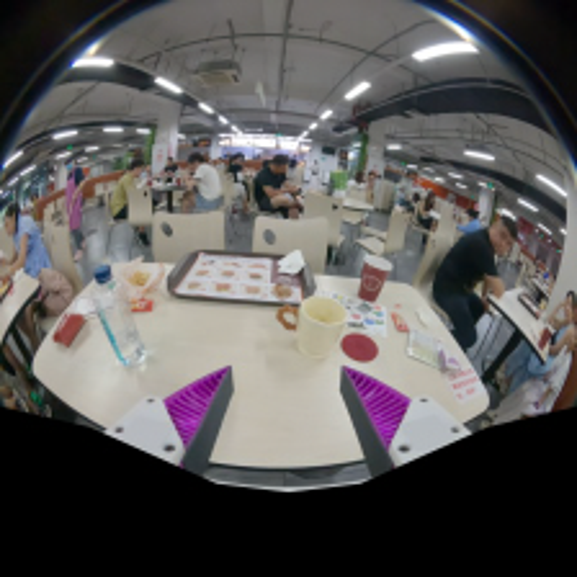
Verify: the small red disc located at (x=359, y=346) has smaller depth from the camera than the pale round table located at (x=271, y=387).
No.
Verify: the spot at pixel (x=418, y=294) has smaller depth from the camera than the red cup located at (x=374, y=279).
No.
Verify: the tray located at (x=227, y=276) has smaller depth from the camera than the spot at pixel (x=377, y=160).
Yes.
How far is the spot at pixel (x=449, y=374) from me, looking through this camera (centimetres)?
~42.1 cm.
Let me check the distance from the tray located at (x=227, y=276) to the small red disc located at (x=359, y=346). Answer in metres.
~0.427 m.
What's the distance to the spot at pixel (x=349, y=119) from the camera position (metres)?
~5.213 m.
